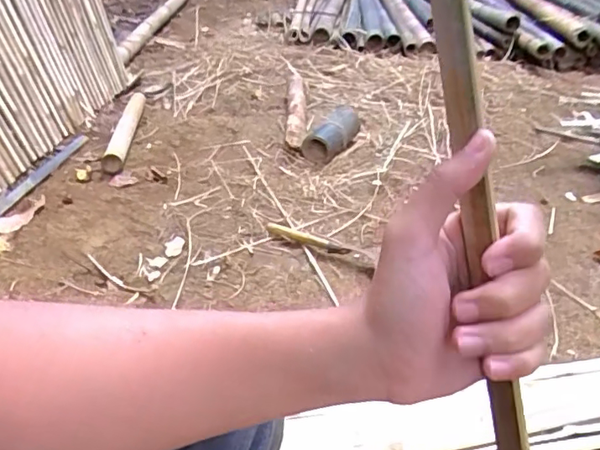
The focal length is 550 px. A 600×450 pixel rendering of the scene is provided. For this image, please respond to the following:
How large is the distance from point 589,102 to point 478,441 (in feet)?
5.775

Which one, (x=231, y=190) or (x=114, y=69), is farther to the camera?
(x=114, y=69)

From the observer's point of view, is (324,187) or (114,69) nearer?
(324,187)

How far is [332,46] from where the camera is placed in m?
2.528

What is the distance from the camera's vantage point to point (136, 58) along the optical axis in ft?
8.870

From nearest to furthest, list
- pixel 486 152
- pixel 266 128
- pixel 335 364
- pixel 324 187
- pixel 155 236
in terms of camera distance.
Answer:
pixel 486 152 < pixel 335 364 < pixel 155 236 < pixel 324 187 < pixel 266 128

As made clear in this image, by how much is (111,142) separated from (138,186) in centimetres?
28.6

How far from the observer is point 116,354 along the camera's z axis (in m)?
0.282

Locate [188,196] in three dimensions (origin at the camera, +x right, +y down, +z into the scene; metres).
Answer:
(-0.300, -0.078, 1.467)

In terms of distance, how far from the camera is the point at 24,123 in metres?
1.603

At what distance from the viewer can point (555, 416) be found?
82.8cm

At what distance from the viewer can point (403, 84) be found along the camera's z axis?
2042mm

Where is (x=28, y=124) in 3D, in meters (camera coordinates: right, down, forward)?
(-0.806, -0.297, 1.618)

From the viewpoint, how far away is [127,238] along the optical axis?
4.087ft

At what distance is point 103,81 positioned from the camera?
7.026ft

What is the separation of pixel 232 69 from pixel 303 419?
1790 mm

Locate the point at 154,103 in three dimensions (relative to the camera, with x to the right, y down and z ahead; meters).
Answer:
(-0.555, -0.463, 2.084)

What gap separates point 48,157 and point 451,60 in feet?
5.146

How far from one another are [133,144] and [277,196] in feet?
1.937

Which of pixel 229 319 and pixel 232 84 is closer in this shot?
pixel 229 319

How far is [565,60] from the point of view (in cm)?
258.6

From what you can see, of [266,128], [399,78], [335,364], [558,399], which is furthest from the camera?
[399,78]

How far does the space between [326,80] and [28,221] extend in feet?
4.337
